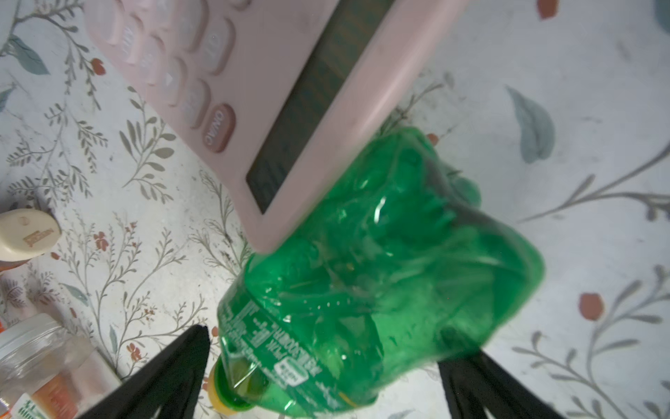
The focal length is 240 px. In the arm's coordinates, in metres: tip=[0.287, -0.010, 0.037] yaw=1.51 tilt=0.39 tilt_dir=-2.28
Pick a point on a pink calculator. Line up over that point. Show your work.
Pink calculator: pixel (290, 72)
Spot straight below the gripper: (320, 339)
Error right in the picture ~ -0.007 m
Error up in the picture ~ 0.091 m
Picture right, in the arm's axes = (cos(yaw), sin(yaw)) = (cos(1.51), sin(1.51)) = (0.061, 0.998)
Picture up, in the arm's axes = (-sin(yaw), cos(yaw)) = (-0.998, 0.061)
Move = error right * picture right + error up * picture up = -0.007 * (0.061, 0.998) + 0.091 * (-0.998, 0.061) = (-0.091, -0.001) m
Target = tip + move = (0.287, -0.010) + (-0.091, -0.001) = (0.196, -0.011) m
Length of the move = sqrt((-0.091)**2 + (-0.001)**2) = 0.091 m
Lined up before the move (within 0.02 m)? 0.091 >= 0.02, so no
